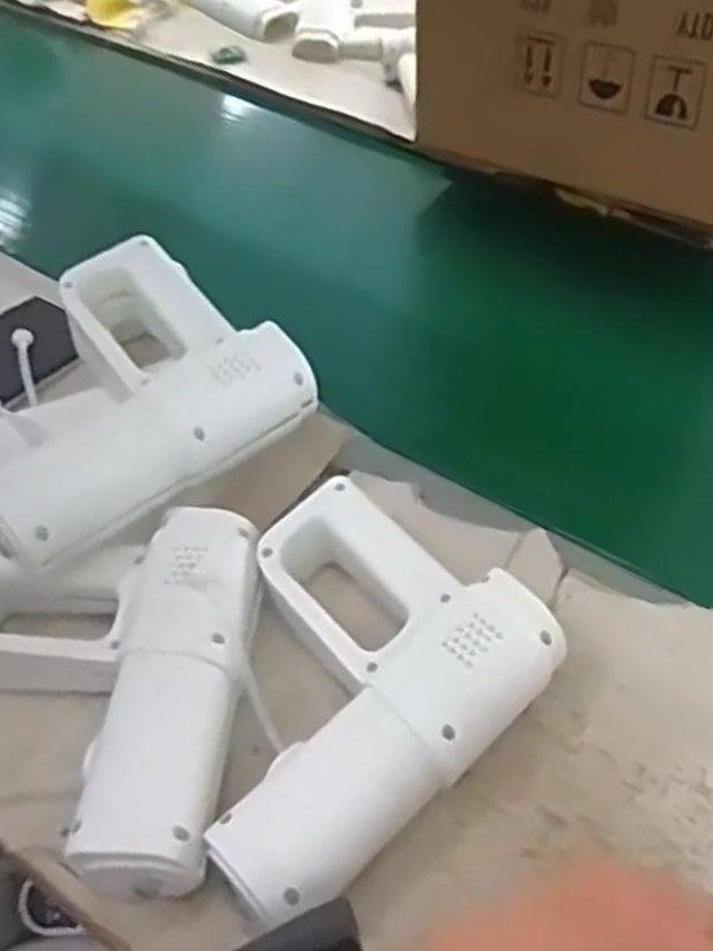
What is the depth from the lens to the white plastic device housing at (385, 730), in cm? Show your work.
Edges: (219, 870), (514, 576)
True size across the view ≈ 23.4 cm
Apparent size = √((514 - 219)² + (870 - 576)²) = 416 px
Focal length ≈ 890 px
Depth = focal length × true size / apparent size = 890 × 23.4 / 416 = 50.1 cm
